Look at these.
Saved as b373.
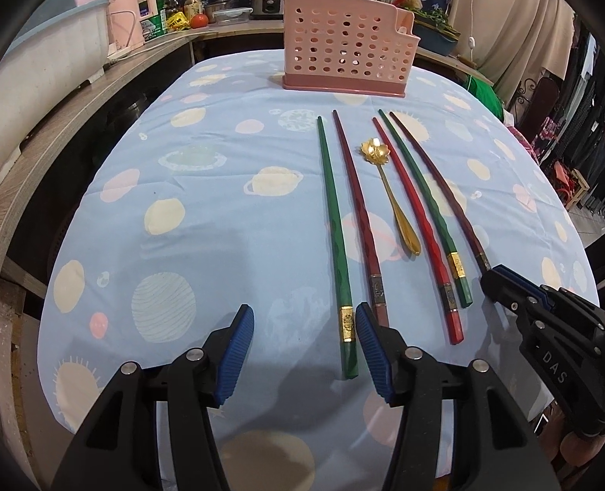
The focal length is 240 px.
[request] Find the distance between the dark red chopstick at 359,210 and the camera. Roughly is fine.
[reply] About 6 inches.
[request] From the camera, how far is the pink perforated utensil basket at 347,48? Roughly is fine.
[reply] About 9 inches.
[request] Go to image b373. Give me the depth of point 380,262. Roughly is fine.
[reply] About 6 inches.
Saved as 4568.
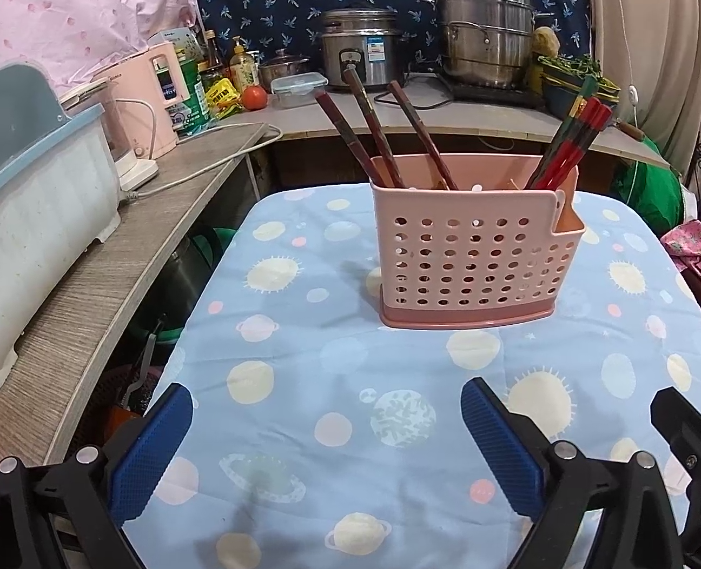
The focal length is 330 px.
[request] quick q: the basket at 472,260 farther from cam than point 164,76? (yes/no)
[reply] No.
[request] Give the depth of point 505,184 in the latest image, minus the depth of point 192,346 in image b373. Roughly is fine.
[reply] 6 inches.
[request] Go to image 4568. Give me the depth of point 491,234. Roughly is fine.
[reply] About 9 inches.
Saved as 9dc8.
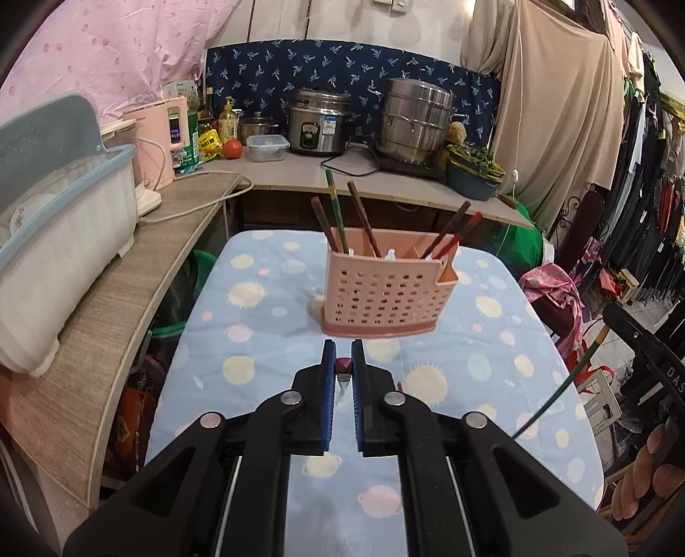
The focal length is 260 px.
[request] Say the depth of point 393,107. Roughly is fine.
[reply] About 31 inches.
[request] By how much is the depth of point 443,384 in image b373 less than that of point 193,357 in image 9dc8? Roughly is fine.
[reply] 10 inches.
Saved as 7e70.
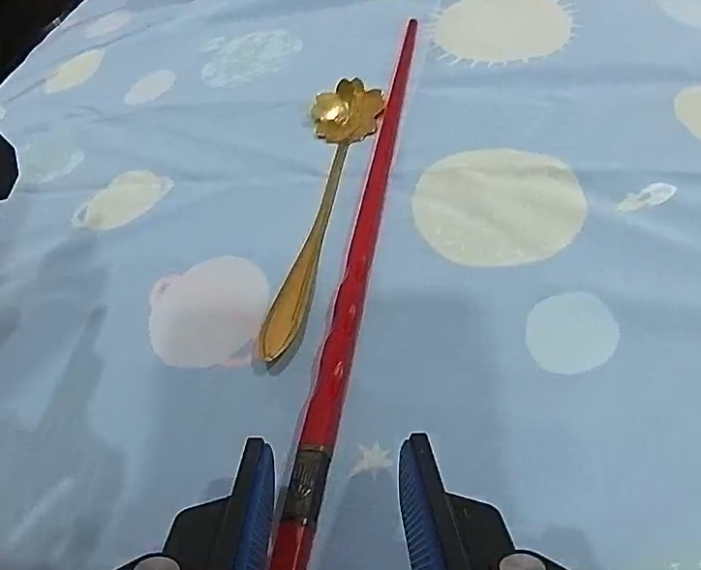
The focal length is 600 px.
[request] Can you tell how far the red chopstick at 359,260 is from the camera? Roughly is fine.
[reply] About 7 inches.
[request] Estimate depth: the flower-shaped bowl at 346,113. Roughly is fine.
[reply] About 8 inches.
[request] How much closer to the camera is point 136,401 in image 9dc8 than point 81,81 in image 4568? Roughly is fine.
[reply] 5 inches.
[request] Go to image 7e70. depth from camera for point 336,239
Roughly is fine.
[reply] About 7 inches.
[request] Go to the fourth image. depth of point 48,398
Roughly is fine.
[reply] About 7 inches.
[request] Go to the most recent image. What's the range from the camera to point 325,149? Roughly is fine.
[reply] About 8 inches.
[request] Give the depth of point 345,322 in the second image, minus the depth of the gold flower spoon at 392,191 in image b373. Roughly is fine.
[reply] 6 inches.
